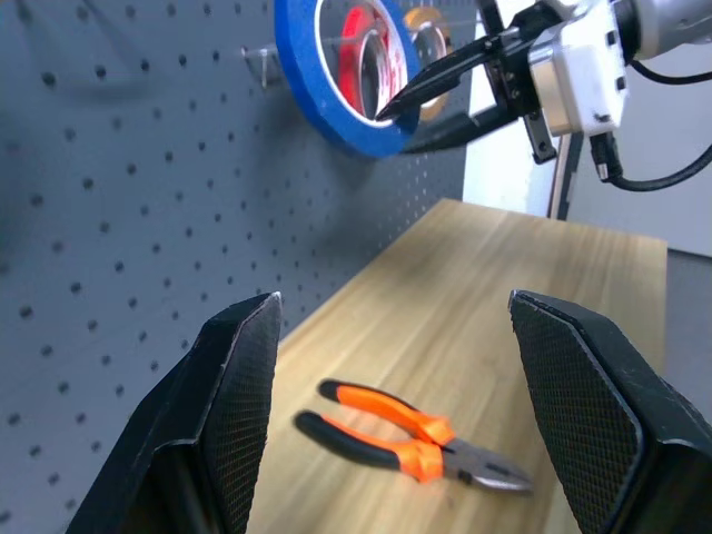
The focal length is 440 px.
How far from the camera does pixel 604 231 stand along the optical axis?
56.9cm

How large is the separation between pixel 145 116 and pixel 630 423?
0.252 meters

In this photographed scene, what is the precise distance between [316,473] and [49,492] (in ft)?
0.487

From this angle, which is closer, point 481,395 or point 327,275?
point 481,395

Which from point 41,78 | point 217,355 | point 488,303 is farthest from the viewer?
point 488,303

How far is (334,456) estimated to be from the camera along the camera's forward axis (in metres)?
0.292

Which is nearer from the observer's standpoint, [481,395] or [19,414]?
[19,414]

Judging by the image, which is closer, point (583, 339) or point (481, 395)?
point (583, 339)

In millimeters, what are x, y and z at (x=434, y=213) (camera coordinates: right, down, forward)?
(111, -80, 623)

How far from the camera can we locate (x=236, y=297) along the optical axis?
0.328m

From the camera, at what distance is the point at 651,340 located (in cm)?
37.3

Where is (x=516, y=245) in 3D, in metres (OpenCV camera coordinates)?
(0.197, -0.030, 0.539)

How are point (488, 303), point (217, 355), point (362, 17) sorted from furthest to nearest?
point (488, 303), point (362, 17), point (217, 355)

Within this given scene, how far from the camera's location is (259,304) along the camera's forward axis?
0.303 feet

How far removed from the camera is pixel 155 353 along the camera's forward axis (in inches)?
10.75

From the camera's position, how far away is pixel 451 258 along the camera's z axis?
1.683 ft

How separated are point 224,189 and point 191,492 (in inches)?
10.07

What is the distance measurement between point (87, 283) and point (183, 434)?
20.4 centimetres

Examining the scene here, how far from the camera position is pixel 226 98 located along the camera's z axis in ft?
0.914

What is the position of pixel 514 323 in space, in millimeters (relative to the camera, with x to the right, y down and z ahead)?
(39, 13, 108)

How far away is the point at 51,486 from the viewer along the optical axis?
23.6 cm

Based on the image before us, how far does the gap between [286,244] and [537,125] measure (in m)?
0.208

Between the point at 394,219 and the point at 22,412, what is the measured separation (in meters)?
0.417
